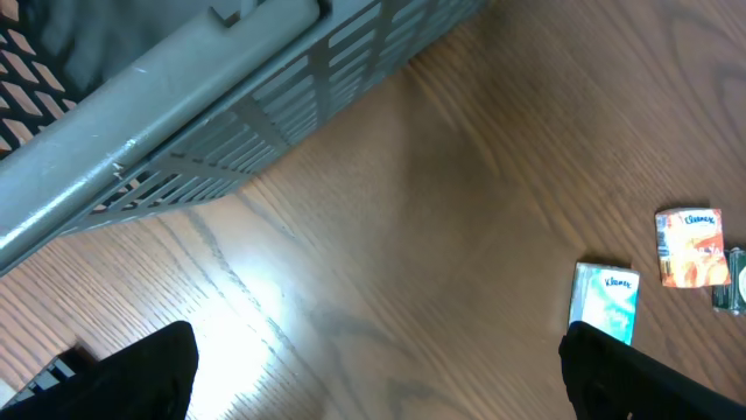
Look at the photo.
The arm's lateral step to align the jaws with the orange packet is 299mm right.
Measured from the camera, the orange packet is 355mm away.
